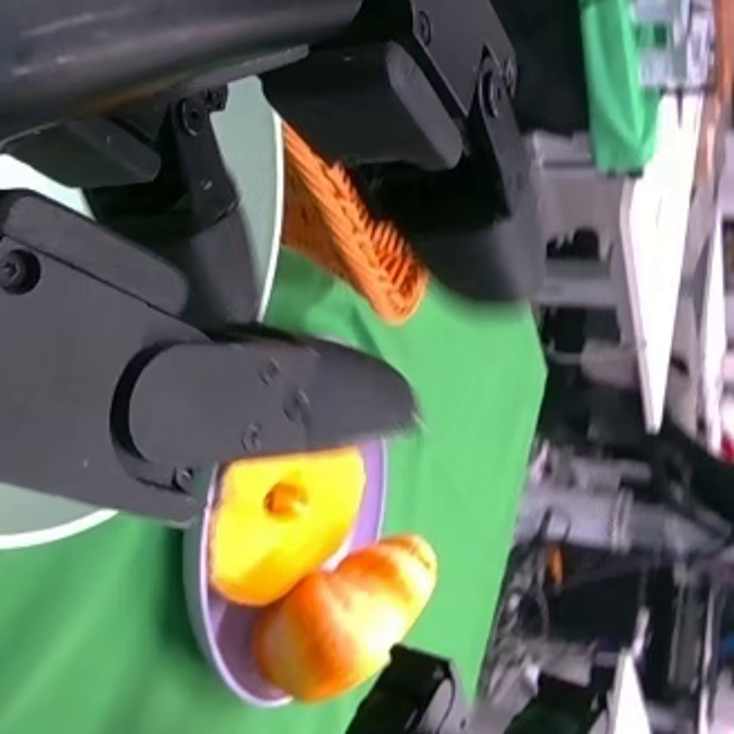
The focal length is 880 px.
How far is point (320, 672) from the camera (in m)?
0.425
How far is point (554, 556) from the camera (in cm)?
324.6
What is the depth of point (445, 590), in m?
0.758
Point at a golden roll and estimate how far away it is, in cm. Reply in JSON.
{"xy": [335, 621], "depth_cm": 42.7}
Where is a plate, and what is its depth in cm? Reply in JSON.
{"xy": [215, 650], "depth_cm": 41.2}
